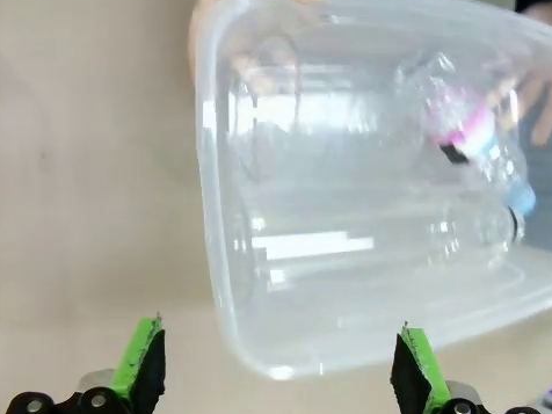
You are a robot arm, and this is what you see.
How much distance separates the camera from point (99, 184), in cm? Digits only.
35.9
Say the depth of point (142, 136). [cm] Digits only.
36.9
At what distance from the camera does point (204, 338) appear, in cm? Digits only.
39.9
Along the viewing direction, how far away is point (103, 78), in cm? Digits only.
34.2
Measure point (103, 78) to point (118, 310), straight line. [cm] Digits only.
21.4
